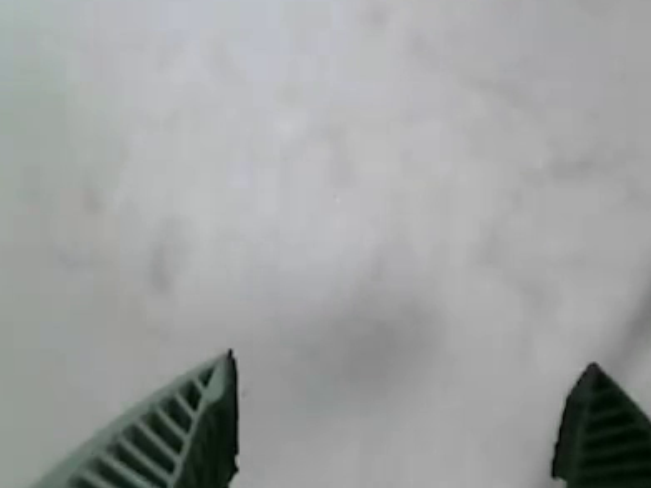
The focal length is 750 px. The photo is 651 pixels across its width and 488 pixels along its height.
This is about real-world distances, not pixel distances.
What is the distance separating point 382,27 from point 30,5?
0.334 feet

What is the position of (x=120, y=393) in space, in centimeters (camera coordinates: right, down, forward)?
(-5.0, 3.6, 18.0)

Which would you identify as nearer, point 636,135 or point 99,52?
point 636,135

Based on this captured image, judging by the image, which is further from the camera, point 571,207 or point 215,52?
point 215,52

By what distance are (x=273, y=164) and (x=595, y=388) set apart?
3.86 inches

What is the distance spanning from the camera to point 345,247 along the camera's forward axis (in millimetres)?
179

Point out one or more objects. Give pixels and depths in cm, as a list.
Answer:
- desk (79,94): 20.2 cm

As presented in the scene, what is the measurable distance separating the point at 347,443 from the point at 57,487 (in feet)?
0.284

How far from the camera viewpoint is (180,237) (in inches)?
7.35

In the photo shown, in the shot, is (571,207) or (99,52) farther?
(99,52)

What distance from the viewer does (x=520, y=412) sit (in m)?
0.164

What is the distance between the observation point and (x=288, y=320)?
0.581 ft

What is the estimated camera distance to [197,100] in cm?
19.5

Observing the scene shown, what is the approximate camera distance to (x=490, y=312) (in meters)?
0.170

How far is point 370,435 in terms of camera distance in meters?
0.168

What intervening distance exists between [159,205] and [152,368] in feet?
0.135

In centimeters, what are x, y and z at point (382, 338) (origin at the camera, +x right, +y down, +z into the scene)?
(1.3, 2.2, 17.3)

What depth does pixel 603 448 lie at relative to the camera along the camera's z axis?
0.107 m
